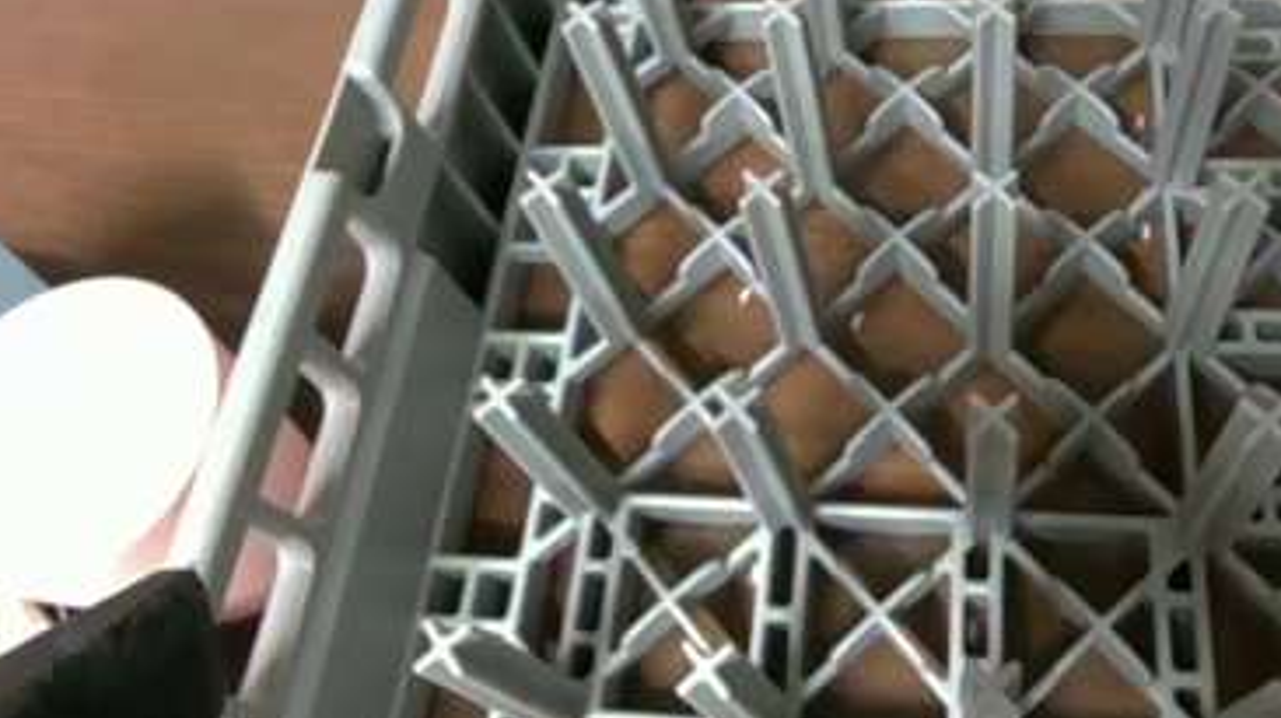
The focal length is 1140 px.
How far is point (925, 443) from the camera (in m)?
0.302
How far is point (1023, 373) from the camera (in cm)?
30.8
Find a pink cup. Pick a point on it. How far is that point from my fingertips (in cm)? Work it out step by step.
Where the fingertips would meet: at (794, 663), depth ≈ 9.5 cm
Pink cup: at (57, 432), depth ≈ 26.2 cm
Ahead = object depth - fingertip depth = 26.2 - 9.5 = 16.7 cm
Right of the fingertips ≈ -17.2 cm
Down from the fingertips ≈ 0.9 cm
Total distance = √(ahead² + right² + down²) = √(16.7² + (-17.2)² + 0.9²) = 24.0 cm
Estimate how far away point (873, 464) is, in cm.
30.7
